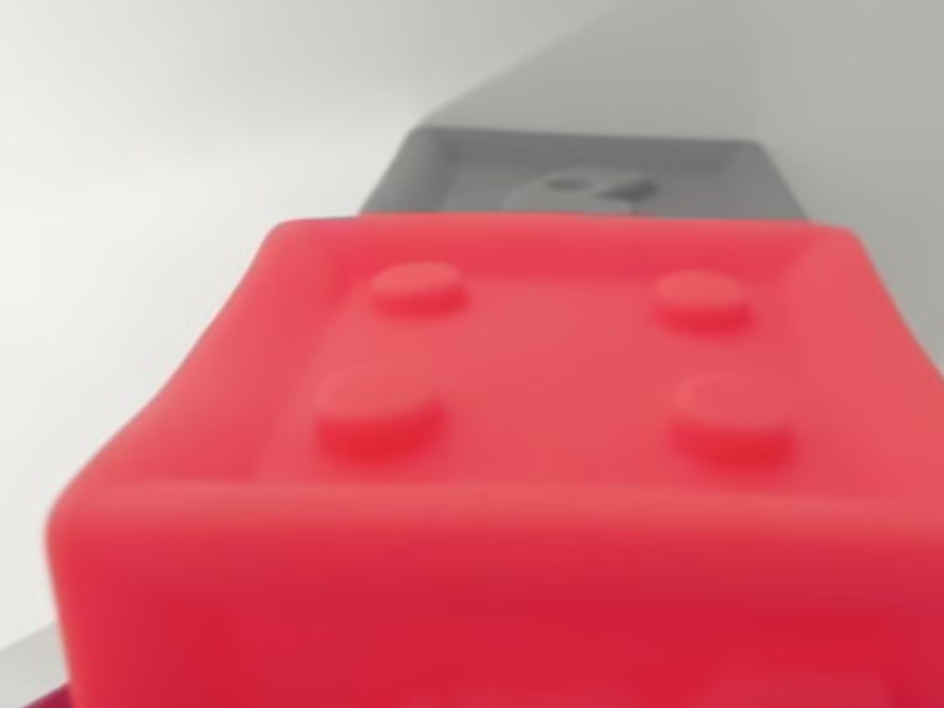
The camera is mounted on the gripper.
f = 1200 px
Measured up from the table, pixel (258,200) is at 0.0 cm.
